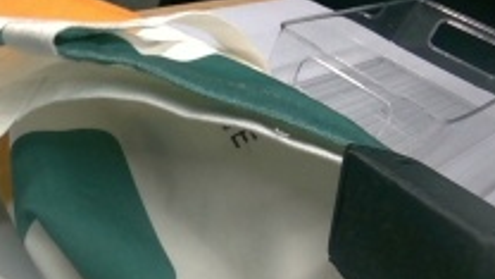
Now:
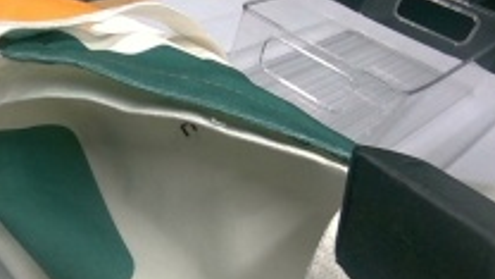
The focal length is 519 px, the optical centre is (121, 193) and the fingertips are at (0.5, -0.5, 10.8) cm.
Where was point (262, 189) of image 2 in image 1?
[317, 203]
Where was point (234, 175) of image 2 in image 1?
[287, 189]
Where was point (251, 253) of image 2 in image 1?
[299, 270]
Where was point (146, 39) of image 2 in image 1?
[197, 48]
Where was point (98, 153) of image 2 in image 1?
[140, 160]
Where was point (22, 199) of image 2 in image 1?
[62, 201]
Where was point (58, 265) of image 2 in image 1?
[96, 271]
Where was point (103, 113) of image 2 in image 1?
[151, 119]
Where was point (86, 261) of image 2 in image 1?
[126, 268]
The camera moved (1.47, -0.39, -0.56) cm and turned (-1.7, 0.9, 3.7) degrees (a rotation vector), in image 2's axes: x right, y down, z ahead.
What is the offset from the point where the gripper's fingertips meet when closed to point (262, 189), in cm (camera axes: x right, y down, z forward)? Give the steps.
Same point in image 1: (317, 203)
Lens distortion: small
Without the rotation = (317, 203) rotated by (1.7, -0.9, -3.7) degrees = (308, 175)
Parallax in x = 308 - 262 = 46 px
Pixels from centre = 308 - 121 = 187 px
Depth = (focal length · move right - pixels from centre · move ahead) / parallax = (519 · 1.47 - 187 · (-0.56)) / 46 = (762.93 - (-104.72)) / 46 = 867.65 / 46 = 18.9 cm
Right of the camera = (x - centre x) · depth / focal length = (262 - 121) · 18.9 / 519 = 5.1 cm
Down from the camera = (y - centre y) · depth / focal length = (189 - 193) · 18.9 / 519 = -0.1 cm
Offset = (right, down, depth) - fingertips = (5.1, -0.1, 18.9) - (0.5, -0.5, 10.8) = (4.6, 0.4, 8.1) cm
Would the fingertips close on that exact spot? no
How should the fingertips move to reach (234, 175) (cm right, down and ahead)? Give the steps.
Same point in image 1: (287, 189)
Lens distortion: small
Without the rotation = (287, 189) rotated by (1.7, -0.9, -3.7) degrees = (277, 163)
Parallax in x = 277 - 234 = 43 px
Pixels from centre = 277 - 121 = 156 px
Depth = (focal length · move right - pixels from centre · move ahead) / parallax = (519 · 1.47 - 156 · (-0.56)) / 43 = (762.93 - (-87.36)) / 43 = 850.29 / 43 = 19.8 cm
Right of the camera = (x - centre x) · depth / focal length = (234 - 121) · 19.8 / 519 = 4.3 cm
Down from the camera = (y - centre y) · depth / focal length = (175 - 193) · 19.8 / 519 = -0.7 cm
Offset = (right, down, depth) - fingertips = (4.3, -0.7, 19.8) - (0.5, -0.5, 10.8) = (3.8, -0.2, 9.0) cm
Would the fingertips close on that exact spot? no
